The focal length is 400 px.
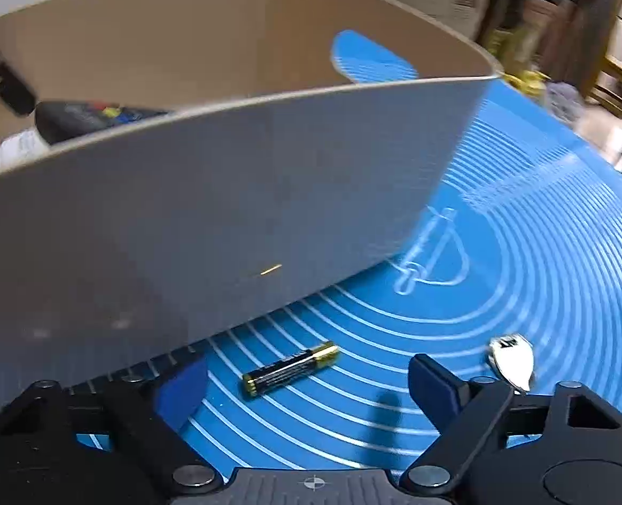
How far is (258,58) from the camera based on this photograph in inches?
11.03

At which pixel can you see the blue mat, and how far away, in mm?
[503, 320], 205 mm

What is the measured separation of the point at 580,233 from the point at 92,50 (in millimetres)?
388

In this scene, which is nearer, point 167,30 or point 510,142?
point 167,30

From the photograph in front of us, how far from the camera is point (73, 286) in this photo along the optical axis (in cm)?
9.9

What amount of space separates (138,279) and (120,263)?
0.44 inches

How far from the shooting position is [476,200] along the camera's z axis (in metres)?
0.276

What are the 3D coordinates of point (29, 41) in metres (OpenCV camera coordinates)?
(-0.178, -0.137, 0.180)

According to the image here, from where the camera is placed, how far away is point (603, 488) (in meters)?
0.042

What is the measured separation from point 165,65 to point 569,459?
30.2 centimetres

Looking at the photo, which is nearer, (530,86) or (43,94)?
(43,94)

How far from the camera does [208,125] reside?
85 mm

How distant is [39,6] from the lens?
0.554 ft

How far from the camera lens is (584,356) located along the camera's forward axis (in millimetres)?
195

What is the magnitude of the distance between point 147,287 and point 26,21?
0.681 ft

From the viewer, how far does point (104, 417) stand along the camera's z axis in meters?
0.079

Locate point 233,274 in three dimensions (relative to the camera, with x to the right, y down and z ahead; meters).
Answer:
(-0.027, 0.008, 0.139)

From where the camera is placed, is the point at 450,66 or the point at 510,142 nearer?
the point at 450,66
